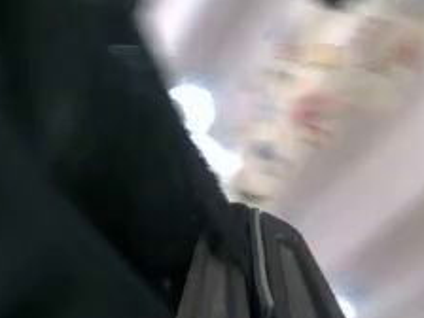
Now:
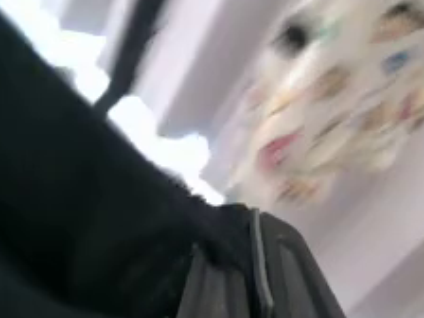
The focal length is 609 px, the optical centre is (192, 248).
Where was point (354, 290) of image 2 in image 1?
[344, 245]
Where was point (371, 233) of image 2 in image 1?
[365, 191]
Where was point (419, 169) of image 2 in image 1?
[417, 128]
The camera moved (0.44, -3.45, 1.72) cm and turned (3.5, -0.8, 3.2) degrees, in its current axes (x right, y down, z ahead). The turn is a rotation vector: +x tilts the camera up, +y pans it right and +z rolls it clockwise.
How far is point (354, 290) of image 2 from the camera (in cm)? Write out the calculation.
Same point in image 1: (344, 245)
Lens distortion: small
Corrected for the turn = (344, 245) rotated by (-3.5, 0.8, -3.2) degrees = (354, 274)
Disparity in y = 274 - 290 = -16 px
Pixels from centre = 274 - 248 = 26 px
Depth = (focal length * move down - pixels from centre * move ahead) / disparity = (609 * (-3.45) - 26 * 1.72) / (-16) = (-2101.05 - 44.72) / (-16) = -2145.77 / (-16) = 134.1 cm
